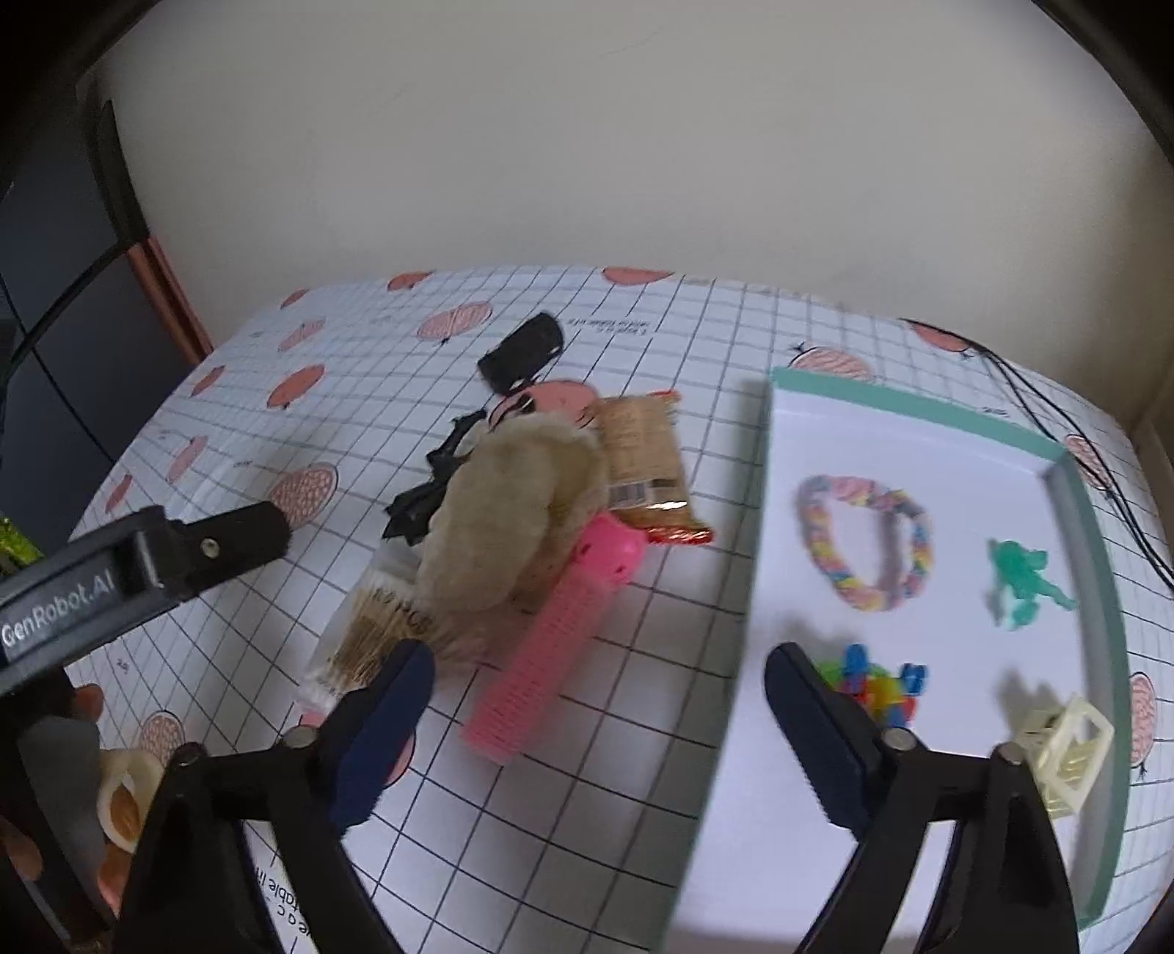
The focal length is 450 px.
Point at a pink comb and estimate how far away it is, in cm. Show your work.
Position in the image: (558, 639)
Edge pixels: (531, 624), (581, 656)
Span in the image = √((581 − 531)² + (656 − 624)²) = 59 px
Physical span ≈ 2.2 cm
Depth = focal length × physical span ÷ span in the image = 450 × 2.2 ÷ 59 = 16.8 cm
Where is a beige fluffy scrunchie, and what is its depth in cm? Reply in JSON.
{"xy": [507, 529], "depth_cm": 16.1}
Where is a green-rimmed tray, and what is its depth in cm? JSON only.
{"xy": [918, 412], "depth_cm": 21.5}
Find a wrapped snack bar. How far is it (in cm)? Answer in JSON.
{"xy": [650, 470], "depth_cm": 20.6}
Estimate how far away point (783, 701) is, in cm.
9.3
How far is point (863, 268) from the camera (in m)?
0.325
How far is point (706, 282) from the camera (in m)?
0.364
